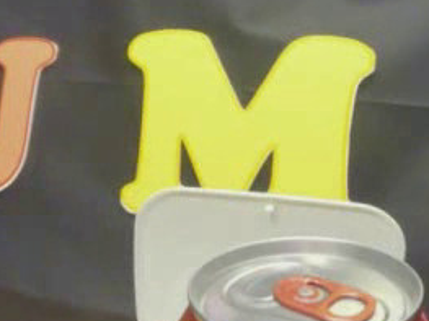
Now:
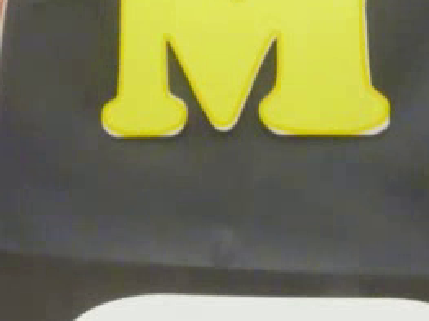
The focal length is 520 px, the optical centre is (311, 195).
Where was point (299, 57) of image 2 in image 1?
[291, 169]
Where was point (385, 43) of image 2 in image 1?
[363, 162]
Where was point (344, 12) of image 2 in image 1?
[332, 135]
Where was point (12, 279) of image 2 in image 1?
[28, 316]
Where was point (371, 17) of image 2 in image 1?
[353, 140]
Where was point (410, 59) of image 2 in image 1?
[382, 176]
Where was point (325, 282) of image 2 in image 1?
out of view
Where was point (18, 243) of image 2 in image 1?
[38, 289]
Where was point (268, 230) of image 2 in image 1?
hidden
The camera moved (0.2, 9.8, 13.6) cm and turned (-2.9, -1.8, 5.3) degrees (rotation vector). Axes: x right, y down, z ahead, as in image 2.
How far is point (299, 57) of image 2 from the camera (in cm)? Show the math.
Same point in image 1: (291, 169)
Lens distortion: too large to triangulate
Depth ≈ 56.9 cm
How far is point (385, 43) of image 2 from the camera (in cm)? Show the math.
Same point in image 1: (363, 162)
Lens distortion: too large to triangulate
Depth ≈ 55.7 cm
